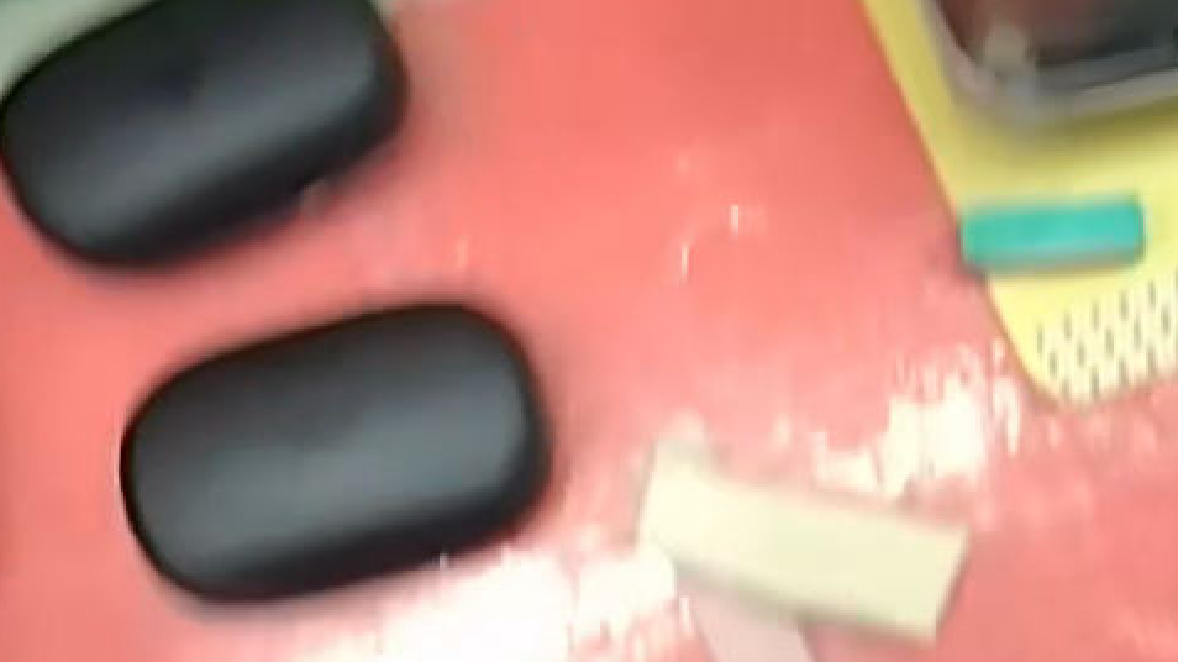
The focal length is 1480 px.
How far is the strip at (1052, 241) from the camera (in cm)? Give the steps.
Endpoints: (958, 242), (1146, 230)
True size ≈ 4.2 cm
Apparent size = sqrt((1146 - 958)^2 + (242 - 230)^2) = 188 px
Distance from the camera = focal length * true size / apparent size = 1480 * 4.2 / 188 = 33.1 cm
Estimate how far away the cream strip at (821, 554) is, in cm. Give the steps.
Endpoints: (641, 500), (955, 593)
True size ≈ 7.1 cm
Apparent size = sqrt((955 - 641)^2 + (593 - 500)^2) = 327 px
Distance from the camera = focal length * true size / apparent size = 1480 * 7.1 / 327 = 32.1 cm
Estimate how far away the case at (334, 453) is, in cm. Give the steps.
Endpoints: (125, 516), (543, 405)
True size ≈ 9.1 cm
Apparent size = sqrt((543 - 125)^2 + (516 - 405)^2) = 432 px
Distance from the camera = focal length * true size / apparent size = 1480 * 9.1 / 432 = 31.2 cm
